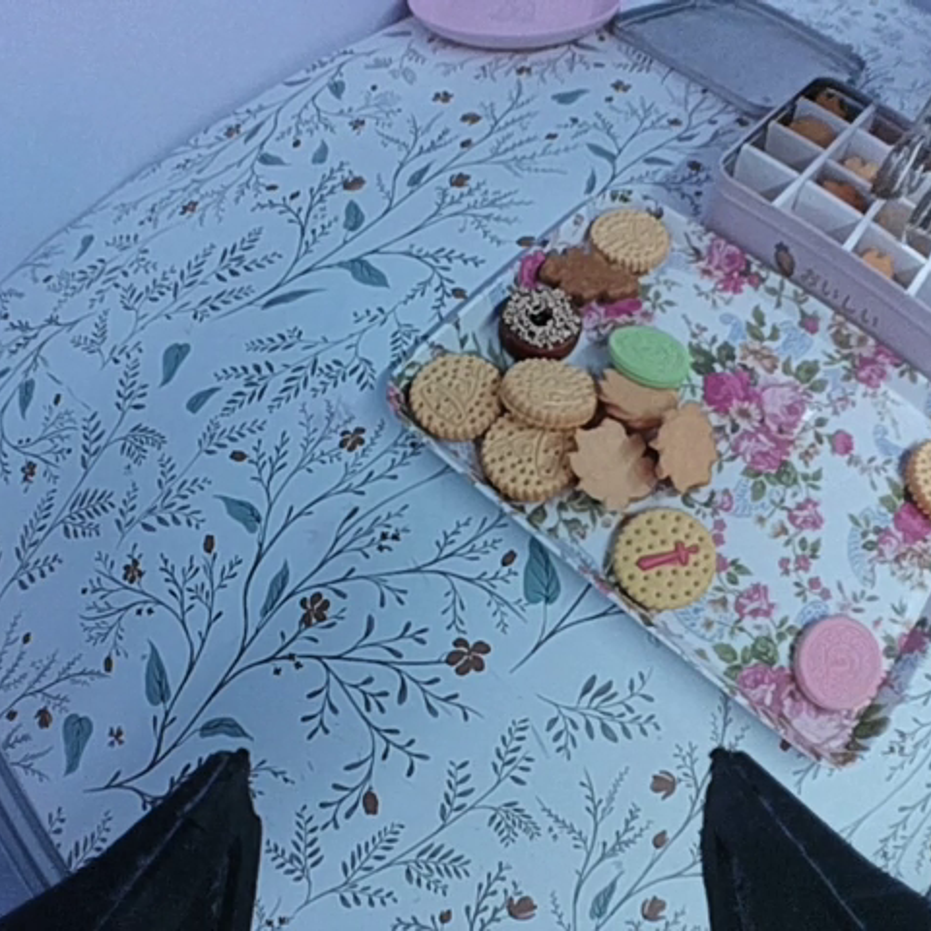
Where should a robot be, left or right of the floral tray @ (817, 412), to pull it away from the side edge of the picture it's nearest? left
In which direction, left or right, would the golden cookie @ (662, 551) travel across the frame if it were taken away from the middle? right
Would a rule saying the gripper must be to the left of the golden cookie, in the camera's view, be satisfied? yes
